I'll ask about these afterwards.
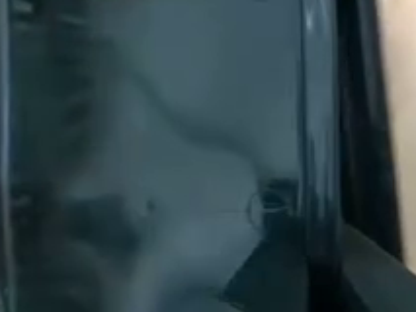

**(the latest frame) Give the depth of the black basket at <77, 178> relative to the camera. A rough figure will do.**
18 cm

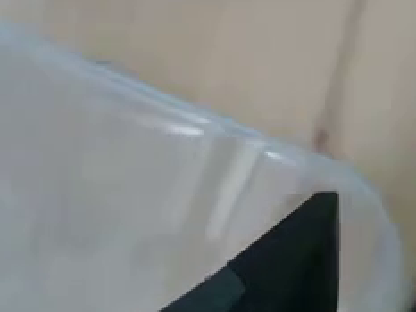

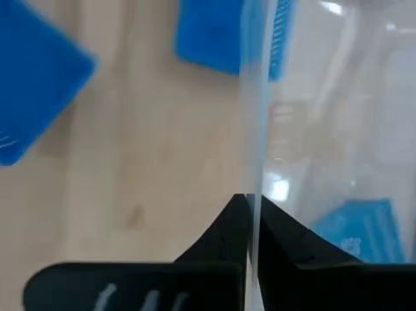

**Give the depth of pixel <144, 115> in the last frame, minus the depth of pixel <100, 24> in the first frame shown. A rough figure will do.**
13 cm

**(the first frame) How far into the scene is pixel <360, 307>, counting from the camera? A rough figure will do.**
8 cm

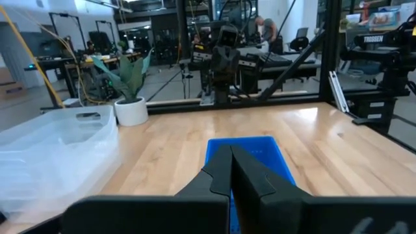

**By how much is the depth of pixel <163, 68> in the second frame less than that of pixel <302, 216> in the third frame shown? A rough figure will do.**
14 cm

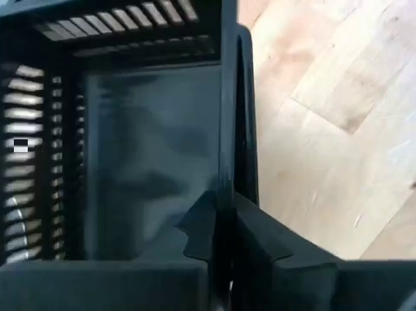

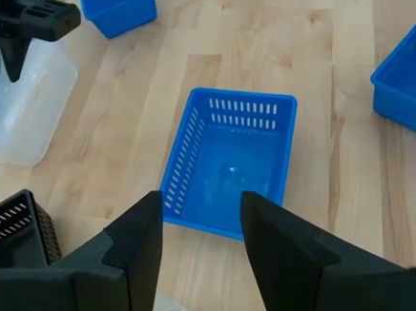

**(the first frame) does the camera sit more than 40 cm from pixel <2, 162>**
Nope

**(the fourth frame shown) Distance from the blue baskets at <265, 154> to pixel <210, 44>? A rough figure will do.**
36 cm

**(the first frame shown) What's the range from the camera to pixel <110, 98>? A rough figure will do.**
18 cm

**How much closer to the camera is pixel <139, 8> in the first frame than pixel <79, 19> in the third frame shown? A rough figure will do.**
11 cm

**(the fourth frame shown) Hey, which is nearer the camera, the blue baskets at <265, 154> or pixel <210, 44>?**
The blue baskets at <265, 154>

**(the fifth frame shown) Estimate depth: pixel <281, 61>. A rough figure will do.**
19 cm

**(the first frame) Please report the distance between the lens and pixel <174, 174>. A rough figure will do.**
17 cm

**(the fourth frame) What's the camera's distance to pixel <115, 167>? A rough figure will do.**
44 cm

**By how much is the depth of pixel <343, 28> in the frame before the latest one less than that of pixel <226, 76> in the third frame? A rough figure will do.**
16 cm

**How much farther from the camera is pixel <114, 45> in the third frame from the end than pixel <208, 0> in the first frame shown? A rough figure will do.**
444 cm

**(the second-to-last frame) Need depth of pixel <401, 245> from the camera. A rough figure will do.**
17 cm

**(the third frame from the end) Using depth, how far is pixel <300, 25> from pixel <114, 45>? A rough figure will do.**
399 cm

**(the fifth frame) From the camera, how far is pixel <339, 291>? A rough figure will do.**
4 cm

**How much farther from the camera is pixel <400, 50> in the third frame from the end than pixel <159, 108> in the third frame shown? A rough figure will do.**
38 cm

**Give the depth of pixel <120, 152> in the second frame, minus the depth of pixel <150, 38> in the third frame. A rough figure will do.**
-8 cm

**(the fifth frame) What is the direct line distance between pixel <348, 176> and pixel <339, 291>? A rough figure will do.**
16 cm

